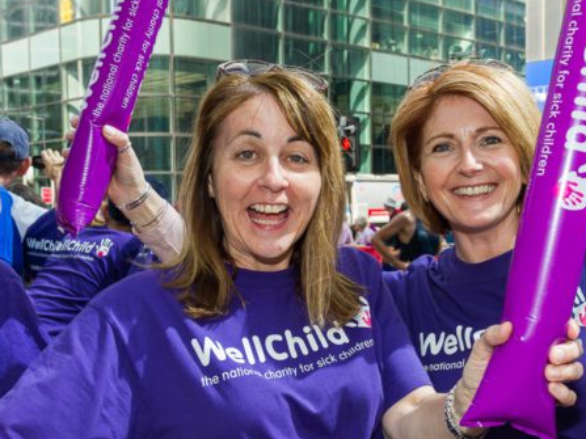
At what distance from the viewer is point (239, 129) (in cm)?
186

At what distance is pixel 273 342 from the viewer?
171cm

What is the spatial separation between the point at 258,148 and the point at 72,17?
31.5 meters

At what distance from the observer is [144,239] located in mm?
3003

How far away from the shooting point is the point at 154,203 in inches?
116

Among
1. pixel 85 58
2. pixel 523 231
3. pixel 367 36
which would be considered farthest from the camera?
pixel 367 36

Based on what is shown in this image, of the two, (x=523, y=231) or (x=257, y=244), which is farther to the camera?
(x=257, y=244)

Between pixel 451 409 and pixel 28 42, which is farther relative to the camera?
pixel 28 42

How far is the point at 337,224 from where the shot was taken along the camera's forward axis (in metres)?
1.90

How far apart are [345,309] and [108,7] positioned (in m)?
30.7

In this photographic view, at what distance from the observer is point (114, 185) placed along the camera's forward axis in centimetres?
289

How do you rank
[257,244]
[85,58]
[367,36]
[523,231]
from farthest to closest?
[367,36] > [85,58] > [257,244] > [523,231]

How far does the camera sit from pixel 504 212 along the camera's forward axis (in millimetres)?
1924

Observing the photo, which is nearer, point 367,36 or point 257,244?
point 257,244

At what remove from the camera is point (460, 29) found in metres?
40.8

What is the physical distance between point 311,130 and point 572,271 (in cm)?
65

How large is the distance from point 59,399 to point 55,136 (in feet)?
106

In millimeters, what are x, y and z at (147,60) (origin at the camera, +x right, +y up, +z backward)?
(-425, 466, -2629)

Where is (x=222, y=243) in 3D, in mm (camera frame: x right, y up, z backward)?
(-149, -51, -1878)

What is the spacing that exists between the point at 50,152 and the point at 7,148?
16.9 inches

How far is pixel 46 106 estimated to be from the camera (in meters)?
33.0

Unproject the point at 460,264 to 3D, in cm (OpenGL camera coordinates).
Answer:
(39, -10, -198)

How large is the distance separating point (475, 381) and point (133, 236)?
8.23ft
